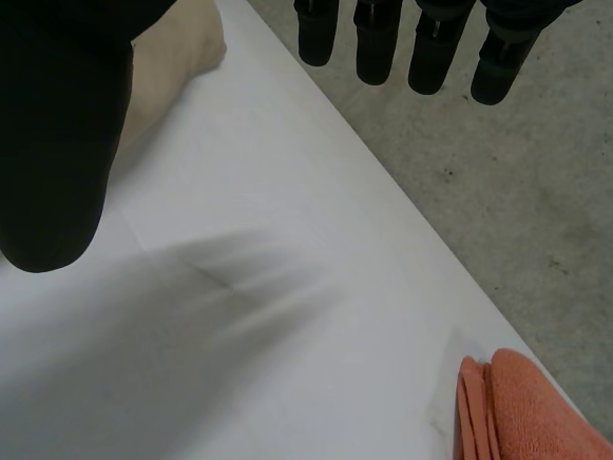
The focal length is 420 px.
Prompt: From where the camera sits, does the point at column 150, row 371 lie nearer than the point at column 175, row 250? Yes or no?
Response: Yes.

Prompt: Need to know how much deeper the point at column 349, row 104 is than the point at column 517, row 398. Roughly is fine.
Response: 39 centimeters.

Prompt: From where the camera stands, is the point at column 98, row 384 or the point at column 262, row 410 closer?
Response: The point at column 98, row 384.

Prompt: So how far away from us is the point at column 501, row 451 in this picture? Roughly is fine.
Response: 31 centimeters.

